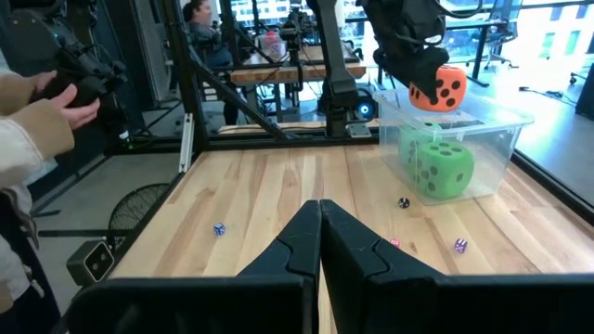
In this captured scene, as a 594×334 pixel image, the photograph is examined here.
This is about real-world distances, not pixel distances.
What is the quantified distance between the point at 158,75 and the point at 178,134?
3.40 metres

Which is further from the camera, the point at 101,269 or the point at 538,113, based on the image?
the point at 538,113

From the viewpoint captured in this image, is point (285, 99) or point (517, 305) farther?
point (285, 99)

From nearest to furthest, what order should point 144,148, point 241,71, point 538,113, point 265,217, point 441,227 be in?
point 441,227 → point 265,217 → point 144,148 → point 241,71 → point 538,113

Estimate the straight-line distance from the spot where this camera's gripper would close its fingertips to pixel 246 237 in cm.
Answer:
40.4

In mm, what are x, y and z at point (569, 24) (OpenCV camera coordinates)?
(3276, -1669, 3592)

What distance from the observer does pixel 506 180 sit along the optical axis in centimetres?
57.9

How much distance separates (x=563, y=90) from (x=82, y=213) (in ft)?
15.95

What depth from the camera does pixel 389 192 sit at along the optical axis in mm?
575

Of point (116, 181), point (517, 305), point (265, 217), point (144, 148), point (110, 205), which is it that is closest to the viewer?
point (517, 305)

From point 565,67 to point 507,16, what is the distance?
3.221ft

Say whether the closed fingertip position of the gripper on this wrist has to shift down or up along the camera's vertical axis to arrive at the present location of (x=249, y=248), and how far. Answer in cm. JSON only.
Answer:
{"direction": "down", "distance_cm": 11.1}

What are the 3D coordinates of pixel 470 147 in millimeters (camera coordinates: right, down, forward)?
(275, -27, 474)

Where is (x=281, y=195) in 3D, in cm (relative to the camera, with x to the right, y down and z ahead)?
(-2.7, 6.0, 59.6)

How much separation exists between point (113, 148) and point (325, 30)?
64.1 cm

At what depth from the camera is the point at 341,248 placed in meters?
0.08

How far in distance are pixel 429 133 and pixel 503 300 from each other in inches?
18.17

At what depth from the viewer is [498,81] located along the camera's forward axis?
3.85m

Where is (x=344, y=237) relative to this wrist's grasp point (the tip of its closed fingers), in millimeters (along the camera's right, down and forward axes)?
(2, 0, -32)

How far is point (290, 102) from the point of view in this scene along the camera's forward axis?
10.327 feet

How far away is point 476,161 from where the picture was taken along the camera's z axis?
0.49 meters

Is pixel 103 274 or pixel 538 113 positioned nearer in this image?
pixel 103 274

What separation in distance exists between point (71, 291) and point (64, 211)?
2.947ft

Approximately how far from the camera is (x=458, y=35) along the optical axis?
3678mm

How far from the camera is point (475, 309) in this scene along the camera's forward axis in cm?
3.5

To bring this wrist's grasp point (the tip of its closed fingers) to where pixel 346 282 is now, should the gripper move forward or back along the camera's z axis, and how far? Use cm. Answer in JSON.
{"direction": "back", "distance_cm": 3.5}

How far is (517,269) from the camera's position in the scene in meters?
0.40
